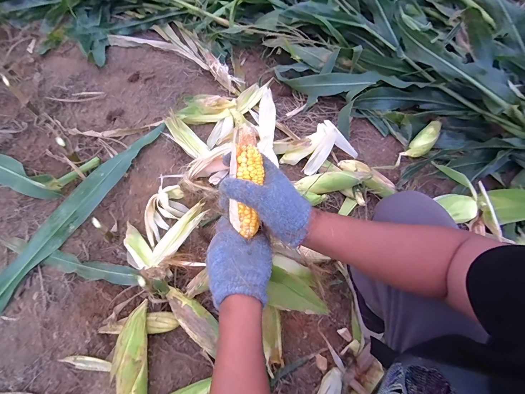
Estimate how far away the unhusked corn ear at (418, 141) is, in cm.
104.6
